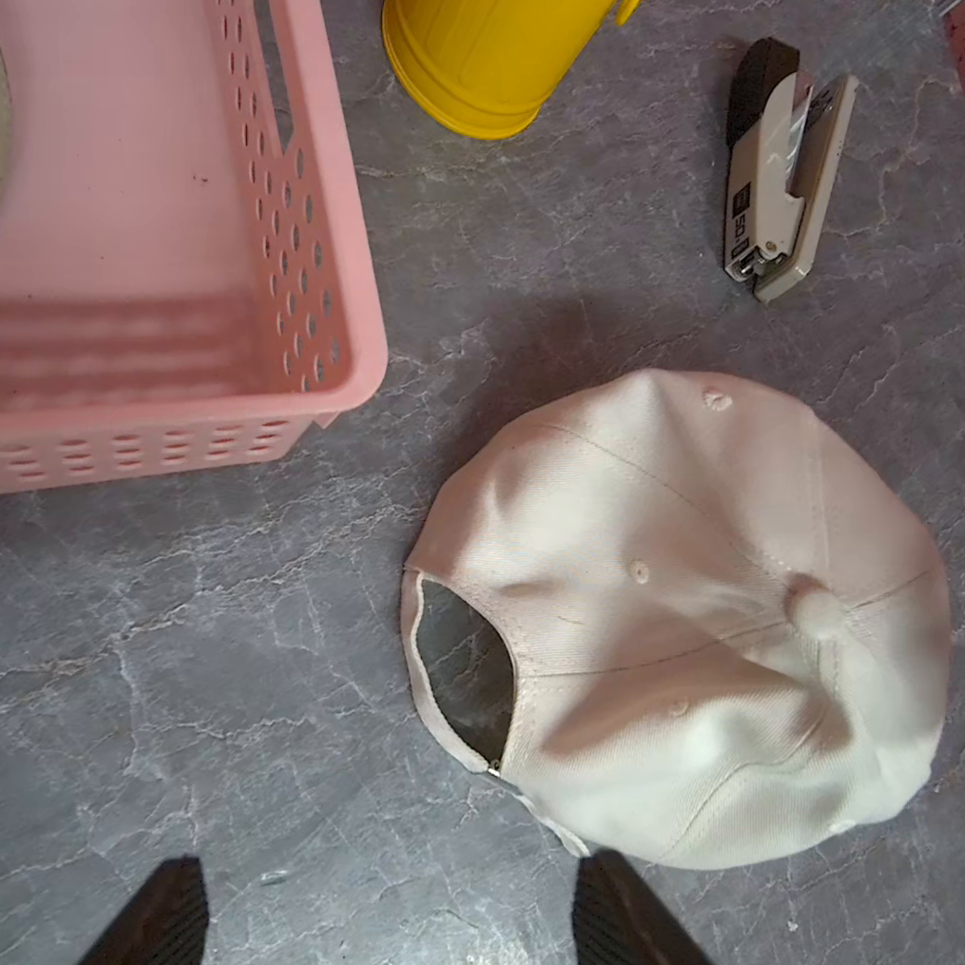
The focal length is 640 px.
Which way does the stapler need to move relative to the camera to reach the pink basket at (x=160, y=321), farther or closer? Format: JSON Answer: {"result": "closer"}
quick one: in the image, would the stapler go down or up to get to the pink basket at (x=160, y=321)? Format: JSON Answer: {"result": "down"}
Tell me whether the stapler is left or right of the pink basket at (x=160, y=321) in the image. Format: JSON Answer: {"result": "right"}
